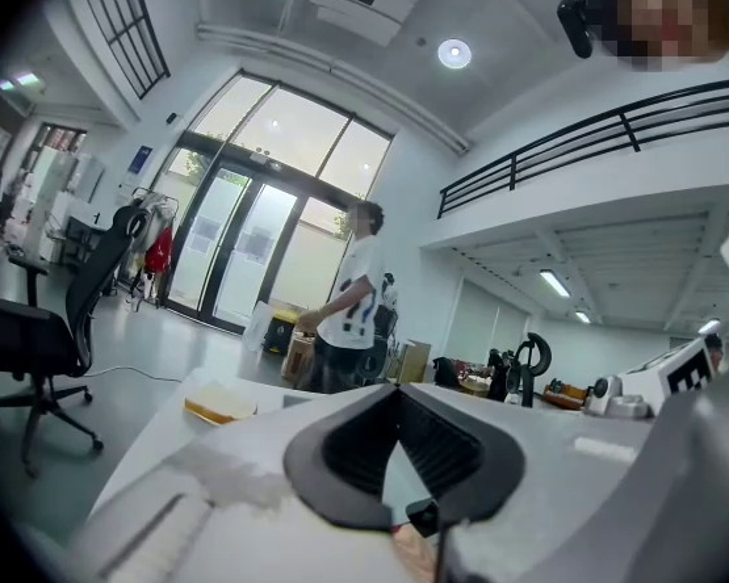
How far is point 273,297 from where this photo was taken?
275.5 cm

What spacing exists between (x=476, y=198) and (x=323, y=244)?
241.7 centimetres

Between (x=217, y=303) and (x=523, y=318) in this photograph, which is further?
(x=523, y=318)

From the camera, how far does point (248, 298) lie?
263.6 cm

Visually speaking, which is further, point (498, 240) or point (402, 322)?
point (402, 322)

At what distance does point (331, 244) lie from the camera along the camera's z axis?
9.687 ft

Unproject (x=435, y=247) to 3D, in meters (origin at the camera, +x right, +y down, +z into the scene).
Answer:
(1.174, -0.733, 3.098)

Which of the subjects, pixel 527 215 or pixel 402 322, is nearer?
pixel 527 215

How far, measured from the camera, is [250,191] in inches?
96.89

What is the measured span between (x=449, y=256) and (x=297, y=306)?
2.729 meters

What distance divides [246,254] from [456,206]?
328.6 centimetres

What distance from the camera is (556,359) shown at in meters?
2.981

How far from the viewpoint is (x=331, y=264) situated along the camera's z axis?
298.0 centimetres

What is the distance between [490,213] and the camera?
2.120 metres

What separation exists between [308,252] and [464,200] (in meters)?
2.587

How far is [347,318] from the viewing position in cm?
138.6

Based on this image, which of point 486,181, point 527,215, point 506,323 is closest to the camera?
point 527,215

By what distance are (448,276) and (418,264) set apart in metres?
0.704

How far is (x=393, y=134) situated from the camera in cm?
294.8

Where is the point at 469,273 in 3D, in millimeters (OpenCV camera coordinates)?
(2042, -334, 3517)

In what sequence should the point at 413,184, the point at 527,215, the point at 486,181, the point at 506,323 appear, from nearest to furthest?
the point at 527,215
the point at 486,181
the point at 413,184
the point at 506,323

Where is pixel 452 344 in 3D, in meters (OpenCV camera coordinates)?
(1.719, 1.078, 3.629)

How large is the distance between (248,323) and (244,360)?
62.9 cm
